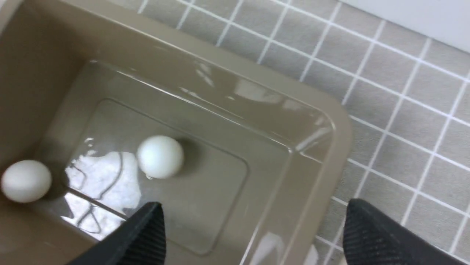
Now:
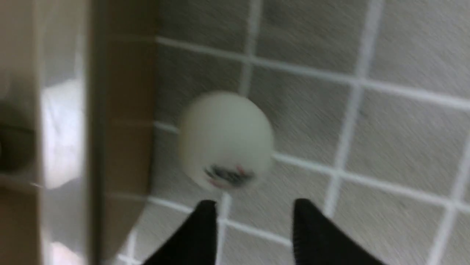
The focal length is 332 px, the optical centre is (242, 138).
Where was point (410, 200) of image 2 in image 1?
out of view
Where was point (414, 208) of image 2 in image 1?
out of view
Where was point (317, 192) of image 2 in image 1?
out of view
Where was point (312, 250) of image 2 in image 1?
on the gripper
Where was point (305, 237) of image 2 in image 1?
on the gripper
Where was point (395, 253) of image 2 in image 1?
out of view
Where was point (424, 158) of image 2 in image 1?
out of view
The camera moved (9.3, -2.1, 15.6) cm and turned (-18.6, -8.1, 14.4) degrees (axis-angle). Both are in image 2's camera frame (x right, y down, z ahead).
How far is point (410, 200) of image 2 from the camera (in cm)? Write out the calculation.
In image 1: out of view, so can't triangulate
Depth by eye ≈ 15.4 cm
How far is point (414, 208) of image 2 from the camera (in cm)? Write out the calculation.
In image 1: out of view, so can't triangulate
Depth by eye ≈ 15.4 cm
